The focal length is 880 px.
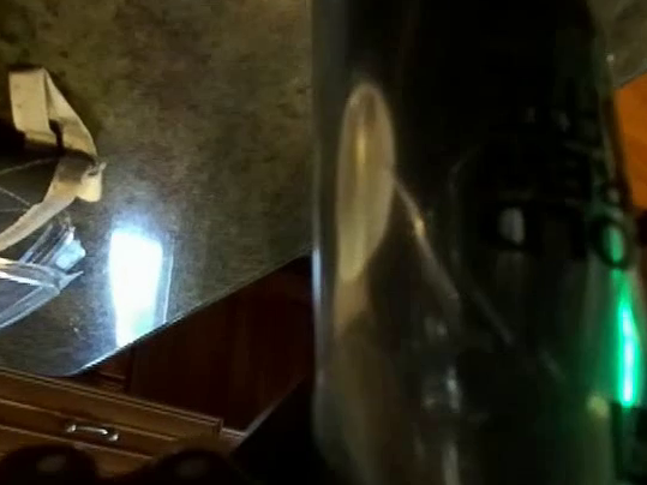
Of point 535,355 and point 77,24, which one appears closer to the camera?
point 535,355

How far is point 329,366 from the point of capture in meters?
0.123

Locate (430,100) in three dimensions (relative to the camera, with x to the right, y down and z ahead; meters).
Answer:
(0.014, -0.019, 0.123)

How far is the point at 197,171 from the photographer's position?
1.213 ft

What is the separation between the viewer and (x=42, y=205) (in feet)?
1.171

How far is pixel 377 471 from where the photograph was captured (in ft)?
0.368

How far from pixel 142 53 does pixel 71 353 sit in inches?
13.70

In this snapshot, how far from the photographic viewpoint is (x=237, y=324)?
196.8cm

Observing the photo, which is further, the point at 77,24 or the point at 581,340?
the point at 77,24

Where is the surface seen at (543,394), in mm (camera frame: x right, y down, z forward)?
(27, 19, 110)

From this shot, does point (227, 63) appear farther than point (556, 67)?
Yes

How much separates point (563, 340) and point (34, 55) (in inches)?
9.71

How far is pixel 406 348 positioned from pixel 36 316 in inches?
18.09

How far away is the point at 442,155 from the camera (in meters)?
0.120

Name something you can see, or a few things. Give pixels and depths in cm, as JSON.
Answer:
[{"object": "silver can", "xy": [484, 285], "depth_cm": 11.4}]

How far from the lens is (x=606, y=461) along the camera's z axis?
110mm

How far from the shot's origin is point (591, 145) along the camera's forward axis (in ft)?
0.407
